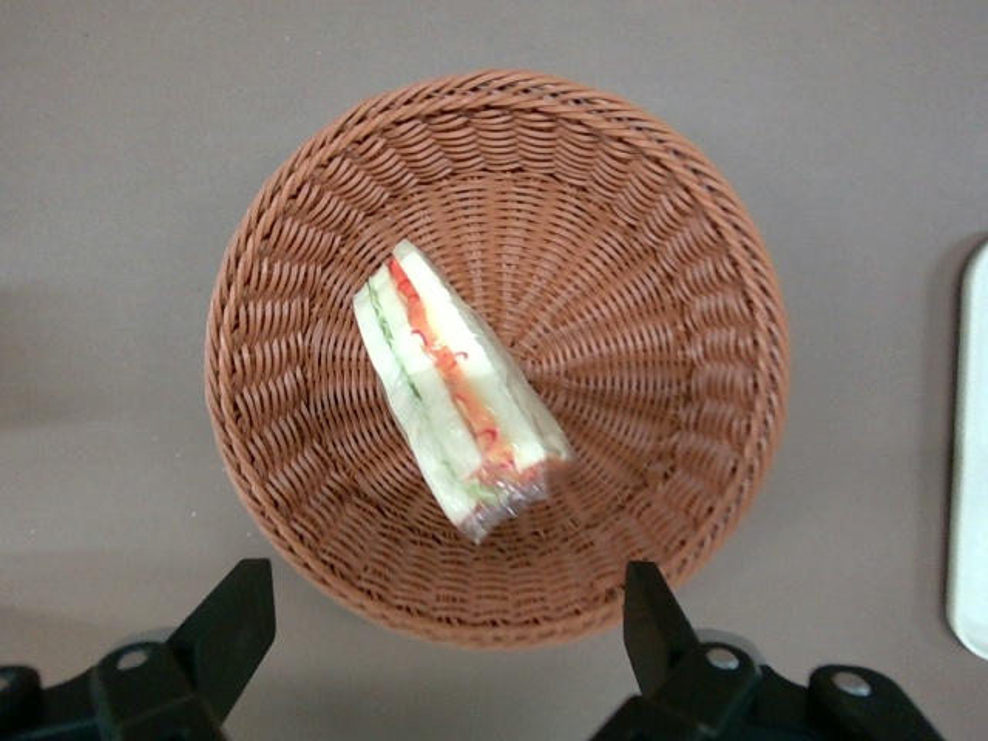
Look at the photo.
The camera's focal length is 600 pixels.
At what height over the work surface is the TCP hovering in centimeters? The tips are 19.7 centimeters up.
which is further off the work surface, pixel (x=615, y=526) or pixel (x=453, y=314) It's pixel (x=453, y=314).
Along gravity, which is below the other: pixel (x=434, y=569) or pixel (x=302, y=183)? Pixel (x=434, y=569) is lower.
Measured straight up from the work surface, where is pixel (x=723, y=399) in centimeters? It's 3.7 centimeters up.
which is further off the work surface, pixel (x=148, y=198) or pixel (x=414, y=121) It's pixel (x=414, y=121).
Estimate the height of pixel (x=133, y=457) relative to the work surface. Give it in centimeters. It's 0.0 centimeters up.
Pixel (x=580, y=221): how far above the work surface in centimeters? Its height is 1.5 centimeters.
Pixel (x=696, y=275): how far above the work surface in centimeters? It's 3.2 centimeters up.
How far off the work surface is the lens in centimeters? The camera is at 35.0 centimeters.
